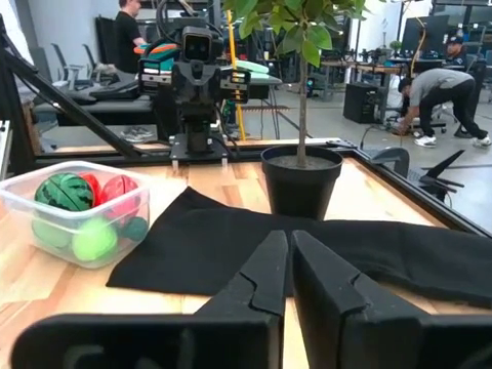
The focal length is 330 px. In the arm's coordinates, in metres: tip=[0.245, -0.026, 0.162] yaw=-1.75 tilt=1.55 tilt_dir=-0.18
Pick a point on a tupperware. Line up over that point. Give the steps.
Tupperware: pixel (74, 217)
Spot straight below the gripper: below the image
Offset right in the image ≈ -0.209 m
Offset up in the image ≈ 0.219 m
Image right, in the arm's axes = (cos(yaw), sin(yaw)) = (cos(-1.75), sin(-1.75)) = (-0.178, -0.984)
Image up, in the arm's axes = (-sin(yaw), cos(yaw)) = (0.984, -0.178)
Move = offset right × image right + offset up × image up = -0.209 × (-0.178, -0.984) + 0.219 × (0.984, -0.178) = (0.253, 0.167) m
Target = tip + move = (0.245, -0.026) + (0.253, 0.167) = (0.498, 0.141) m
Distance to move = √(0.253² + 0.167²) = 0.303 m
Lined up before the move (within 0.02 m)? 0.303 ≥ 0.02, so no
